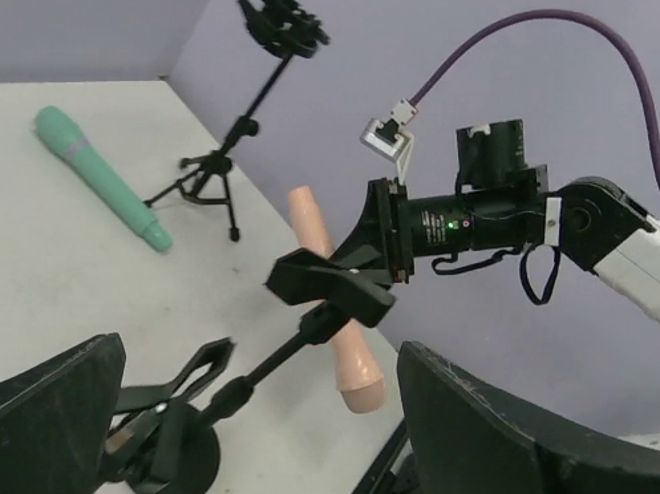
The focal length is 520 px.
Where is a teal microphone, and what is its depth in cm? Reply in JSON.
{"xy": [57, 130], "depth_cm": 65.3}
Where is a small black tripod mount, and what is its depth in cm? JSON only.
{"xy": [284, 29], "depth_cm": 48.3}
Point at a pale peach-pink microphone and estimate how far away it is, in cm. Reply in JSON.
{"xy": [361, 385], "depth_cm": 50.8}
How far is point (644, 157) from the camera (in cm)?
65.4
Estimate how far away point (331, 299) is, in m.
0.334
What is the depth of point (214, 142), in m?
0.911
